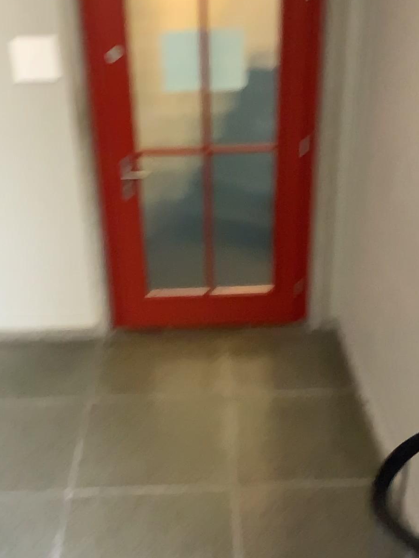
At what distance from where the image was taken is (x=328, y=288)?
4.22 metres

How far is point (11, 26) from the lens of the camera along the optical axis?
361 centimetres

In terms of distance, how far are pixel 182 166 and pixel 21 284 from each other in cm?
115

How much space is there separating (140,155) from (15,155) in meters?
0.66

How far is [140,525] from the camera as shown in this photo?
3065 millimetres

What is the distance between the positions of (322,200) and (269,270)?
511mm

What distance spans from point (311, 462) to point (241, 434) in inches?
15.0

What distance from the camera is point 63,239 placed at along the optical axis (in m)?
4.15

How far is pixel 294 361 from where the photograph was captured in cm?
418

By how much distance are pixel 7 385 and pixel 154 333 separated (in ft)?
3.01

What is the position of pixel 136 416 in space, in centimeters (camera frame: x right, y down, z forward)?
(-37, 70, 372)

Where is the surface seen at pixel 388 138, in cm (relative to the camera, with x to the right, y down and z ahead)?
(74, -58, 308)

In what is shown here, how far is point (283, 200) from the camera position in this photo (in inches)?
161

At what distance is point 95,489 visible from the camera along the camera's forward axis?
10.7 ft

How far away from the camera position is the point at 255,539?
2.98m

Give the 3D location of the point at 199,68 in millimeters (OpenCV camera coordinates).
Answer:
(-50, -1076, 3811)

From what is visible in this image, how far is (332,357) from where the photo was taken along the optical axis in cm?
417
